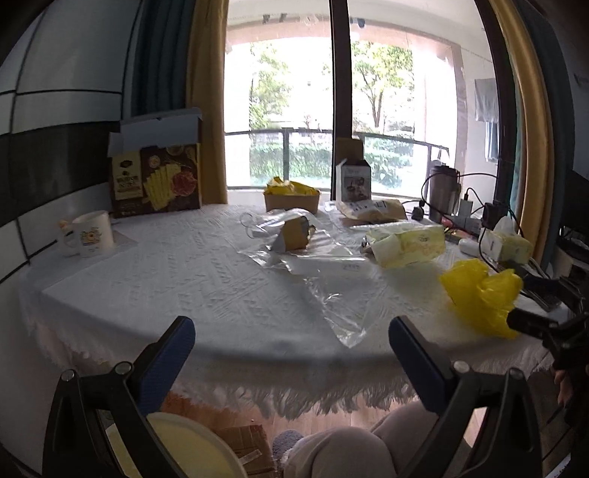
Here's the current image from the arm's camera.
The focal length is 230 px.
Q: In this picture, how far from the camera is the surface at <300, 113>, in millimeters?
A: 2160 mm
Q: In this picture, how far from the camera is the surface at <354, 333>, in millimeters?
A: 222 mm
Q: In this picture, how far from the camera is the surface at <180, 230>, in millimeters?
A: 517 mm
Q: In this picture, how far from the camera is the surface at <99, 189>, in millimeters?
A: 625 mm
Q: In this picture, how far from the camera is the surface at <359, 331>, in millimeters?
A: 223 mm
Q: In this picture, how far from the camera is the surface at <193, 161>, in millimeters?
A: 647 mm
